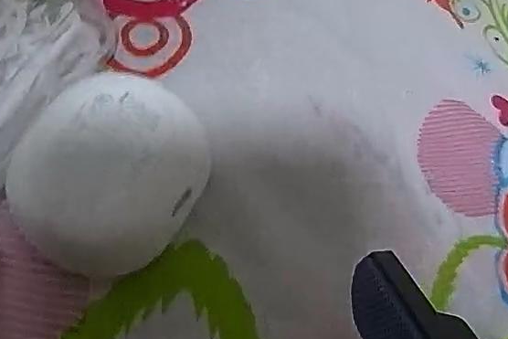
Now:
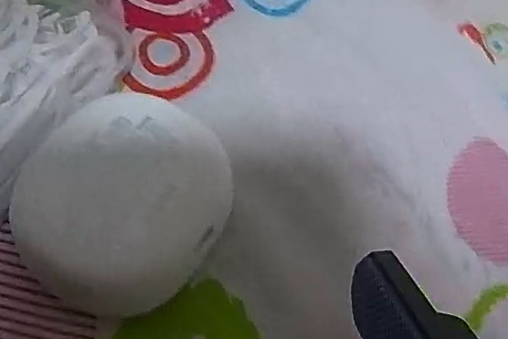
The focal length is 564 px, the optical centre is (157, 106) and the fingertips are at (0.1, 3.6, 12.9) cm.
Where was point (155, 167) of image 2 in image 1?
[136, 140]
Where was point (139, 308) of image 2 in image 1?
[127, 268]
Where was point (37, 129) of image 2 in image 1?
[28, 111]
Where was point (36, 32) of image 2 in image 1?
[24, 24]
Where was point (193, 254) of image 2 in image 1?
[174, 216]
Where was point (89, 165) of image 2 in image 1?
[76, 141]
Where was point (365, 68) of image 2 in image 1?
[335, 40]
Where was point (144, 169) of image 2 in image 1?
[127, 142]
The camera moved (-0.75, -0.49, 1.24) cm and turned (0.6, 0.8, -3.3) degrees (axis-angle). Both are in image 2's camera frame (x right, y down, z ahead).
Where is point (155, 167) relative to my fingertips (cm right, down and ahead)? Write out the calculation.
Match in image 1: (136, 140)
Lens distortion: small
Corrected for the turn = (136, 140) rotated by (-0.6, -0.8, 3.3) degrees = (126, 144)
Shift in x = 126 − 155 = -29 px
Pixels from centre = 126 − 157 = -31 px
Depth = (focal length × move right − pixels from centre × move ahead) ÷ shift = (564 × (-0.75) − (-31) × 1.24) ÷ (-29) = (-423 − (-38.44)) ÷ (-29) = -384.56 ÷ (-29) = 13.3 cm
Right of the camera = (x − centre x) × depth ÷ focal length = (155 − 157) × 13.3 ÷ 564 = 0.0 cm
Down from the camera = (y − centre y) × depth ÷ focal length = (167 − 106) × 13.3 ÷ 564 = 1.4 cm
From the fingertips = (right, down, depth) − fingertips = (0.0, 1.4, 13.3) − (0.1, 3.6, 12.9) = (-0.1, -2.2, 0.4) cm
Is that point where the fingertips would close? no
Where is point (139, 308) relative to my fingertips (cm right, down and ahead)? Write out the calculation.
Match in image 1: (127, 268)
Lens distortion: too large to triangulate
Depth by eye ≈ 12.0 cm
Right of the camera ≈ -0.4 cm
Down from the camera ≈ 4.5 cm
From the fingertips = (right, down, depth) − fingertips = (-0.4, 4.5, 12.0) − (0.1, 3.6, 12.9) = (-0.5, 0.9, -0.9) cm
Is that point where the fingertips would close? yes
